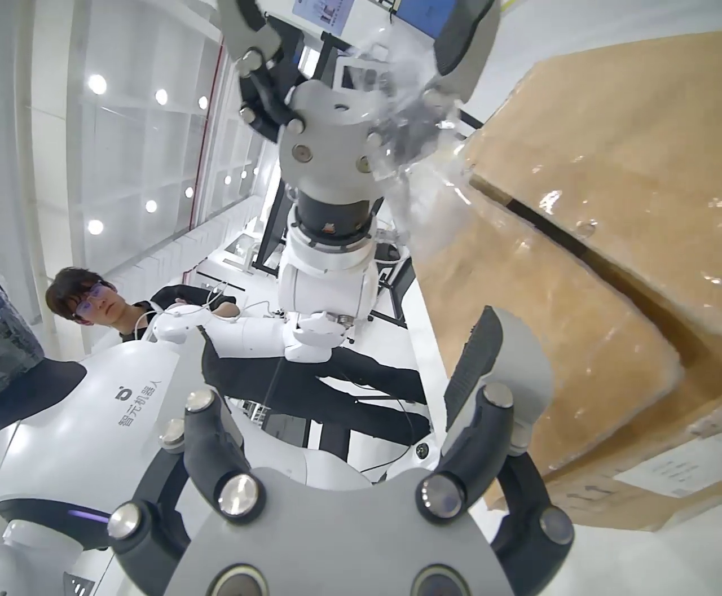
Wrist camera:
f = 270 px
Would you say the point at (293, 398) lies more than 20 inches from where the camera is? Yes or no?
yes
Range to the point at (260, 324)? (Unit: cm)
58.0 centimetres
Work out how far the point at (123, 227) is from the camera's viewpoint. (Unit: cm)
362.5 centimetres
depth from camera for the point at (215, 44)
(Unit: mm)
3781 millimetres
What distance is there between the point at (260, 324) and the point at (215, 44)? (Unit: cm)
529.7 centimetres
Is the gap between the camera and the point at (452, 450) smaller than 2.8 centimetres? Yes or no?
no
